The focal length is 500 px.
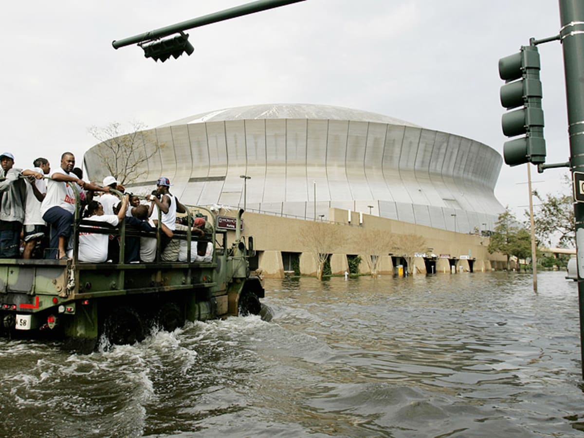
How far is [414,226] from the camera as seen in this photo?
68938 millimetres

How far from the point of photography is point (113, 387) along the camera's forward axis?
595cm

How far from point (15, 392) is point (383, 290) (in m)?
22.9

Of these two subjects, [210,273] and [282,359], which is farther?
[210,273]

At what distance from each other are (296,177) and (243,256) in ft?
208

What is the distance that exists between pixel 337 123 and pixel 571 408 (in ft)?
233

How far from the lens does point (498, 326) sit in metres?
12.6

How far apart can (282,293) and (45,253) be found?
661 inches

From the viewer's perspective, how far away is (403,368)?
752 centimetres

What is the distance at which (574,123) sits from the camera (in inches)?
236

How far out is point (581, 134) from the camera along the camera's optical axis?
19.5ft

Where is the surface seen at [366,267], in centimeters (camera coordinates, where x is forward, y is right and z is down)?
(5516, 826, 536)

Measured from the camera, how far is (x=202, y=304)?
10.2m

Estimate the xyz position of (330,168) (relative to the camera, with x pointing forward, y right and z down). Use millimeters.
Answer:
(76938, 5893, -7845)

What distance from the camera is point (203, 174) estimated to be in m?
76.6

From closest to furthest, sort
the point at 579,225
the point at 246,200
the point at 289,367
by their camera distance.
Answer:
the point at 579,225 → the point at 289,367 → the point at 246,200

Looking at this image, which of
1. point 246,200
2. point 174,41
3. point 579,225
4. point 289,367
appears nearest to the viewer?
point 579,225

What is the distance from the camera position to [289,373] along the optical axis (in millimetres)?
6977

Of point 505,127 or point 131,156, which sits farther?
point 131,156

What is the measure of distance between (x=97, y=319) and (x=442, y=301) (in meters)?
15.6

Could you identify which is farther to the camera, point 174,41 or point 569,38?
point 174,41

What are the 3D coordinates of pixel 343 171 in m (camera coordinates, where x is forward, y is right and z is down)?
(77.19, 8.02, -7.42)

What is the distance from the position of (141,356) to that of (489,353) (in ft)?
19.6
